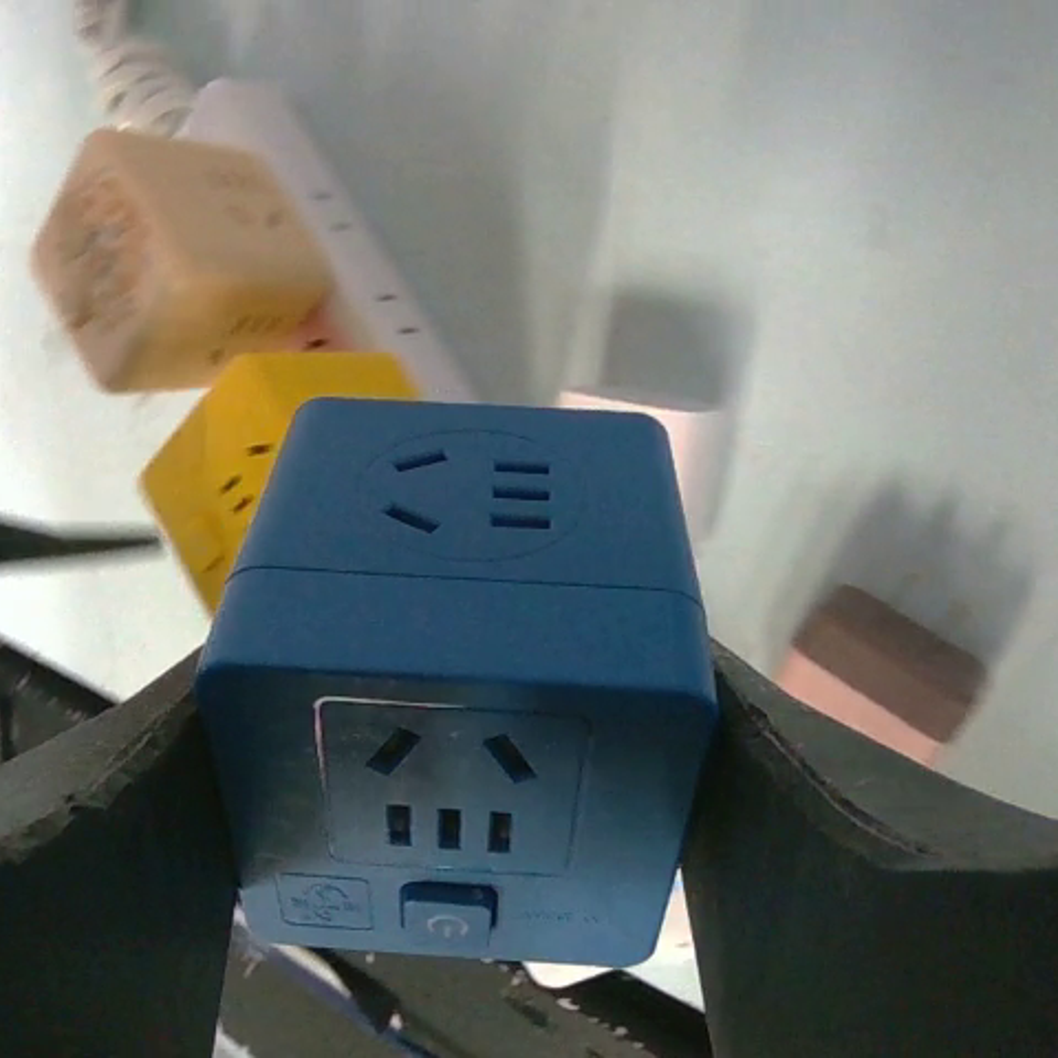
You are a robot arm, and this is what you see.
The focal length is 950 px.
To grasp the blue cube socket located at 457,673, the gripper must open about 0.06 m.
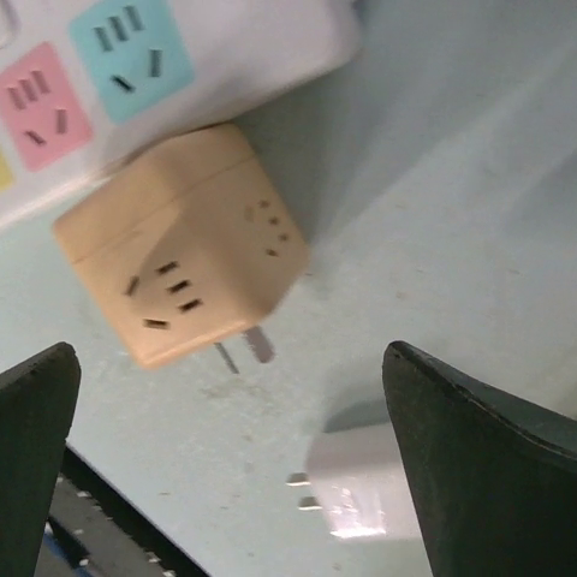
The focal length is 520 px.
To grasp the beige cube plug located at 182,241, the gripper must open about 0.07 m.
